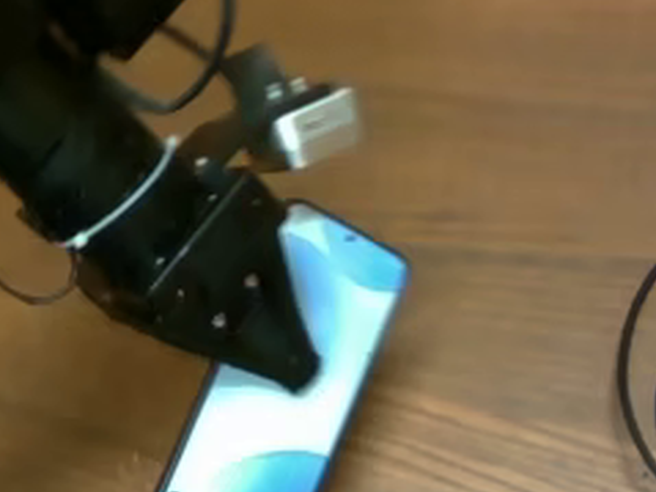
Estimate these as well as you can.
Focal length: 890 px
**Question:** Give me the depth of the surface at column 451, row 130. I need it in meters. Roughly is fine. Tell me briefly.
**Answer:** From the viewpoint of this photo, the surface at column 451, row 130 is 0.60 meters away.

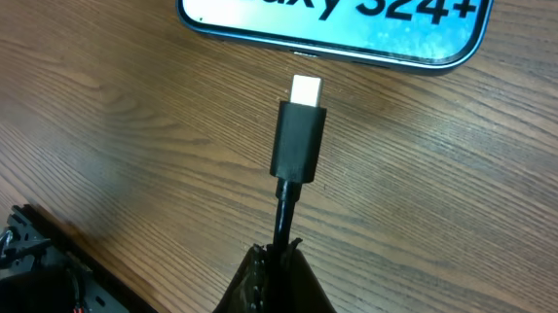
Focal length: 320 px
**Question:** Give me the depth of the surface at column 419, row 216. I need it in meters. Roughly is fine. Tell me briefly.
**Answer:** From the viewpoint of this photo, the surface at column 419, row 216 is 0.26 meters away.

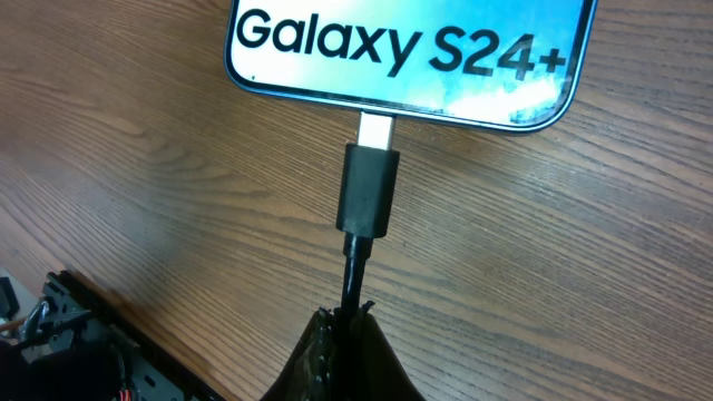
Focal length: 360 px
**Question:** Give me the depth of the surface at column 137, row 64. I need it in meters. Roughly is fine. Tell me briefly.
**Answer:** From the viewpoint of this photo, the surface at column 137, row 64 is 0.41 meters away.

